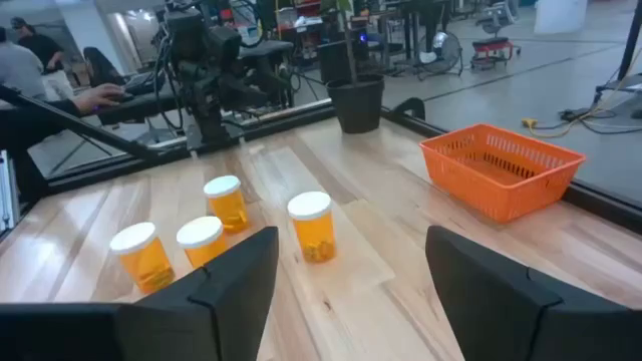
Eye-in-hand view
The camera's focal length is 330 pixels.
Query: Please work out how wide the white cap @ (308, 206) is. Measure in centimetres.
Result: approximately 4.5 centimetres
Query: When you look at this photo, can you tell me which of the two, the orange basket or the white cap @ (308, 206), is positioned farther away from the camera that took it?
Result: the orange basket
